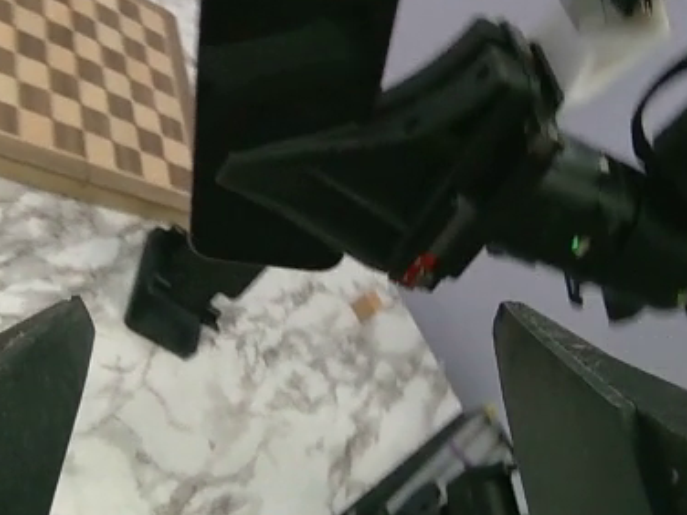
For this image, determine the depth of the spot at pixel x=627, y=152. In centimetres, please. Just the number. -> 81.3
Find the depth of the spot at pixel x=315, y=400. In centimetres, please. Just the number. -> 70.6
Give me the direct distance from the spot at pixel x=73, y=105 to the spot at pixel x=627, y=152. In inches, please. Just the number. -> 23.3
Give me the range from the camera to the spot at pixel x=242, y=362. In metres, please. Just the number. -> 0.652
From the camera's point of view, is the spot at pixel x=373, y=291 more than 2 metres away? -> Nope.
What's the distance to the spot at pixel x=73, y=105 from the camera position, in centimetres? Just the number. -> 60.9
